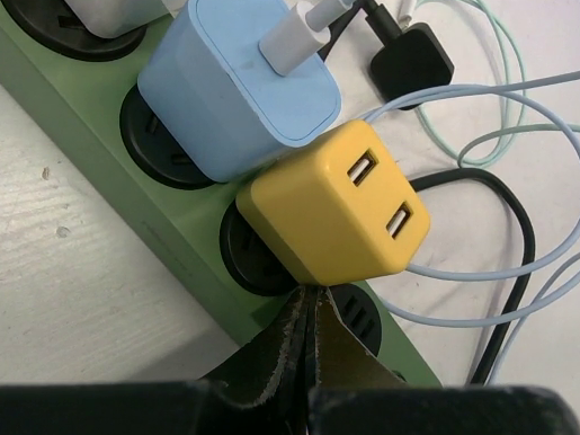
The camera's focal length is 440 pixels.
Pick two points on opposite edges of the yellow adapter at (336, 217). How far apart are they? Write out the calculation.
Actual span ≈ 4.4 cm
Endpoints: (278, 257), (403, 173)
Apparent span = √((403 - 278)² + (257 - 173)²) = 151 px
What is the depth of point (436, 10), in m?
0.273
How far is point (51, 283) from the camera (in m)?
0.127
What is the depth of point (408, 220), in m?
0.120
